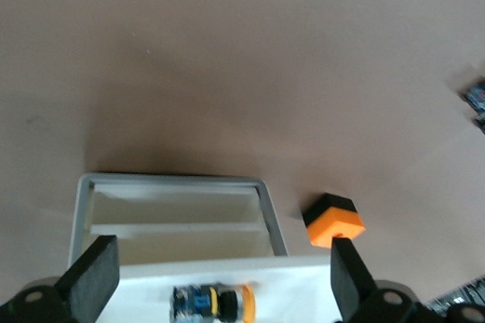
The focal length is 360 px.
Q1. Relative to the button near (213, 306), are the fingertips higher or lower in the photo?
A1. Higher.

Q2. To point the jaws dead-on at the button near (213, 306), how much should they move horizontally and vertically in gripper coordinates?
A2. Left: 21 millimeters and down: 124 millimeters.

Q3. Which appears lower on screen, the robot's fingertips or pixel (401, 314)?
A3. Pixel (401, 314).

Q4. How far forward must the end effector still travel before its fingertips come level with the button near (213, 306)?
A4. About 156 millimeters.

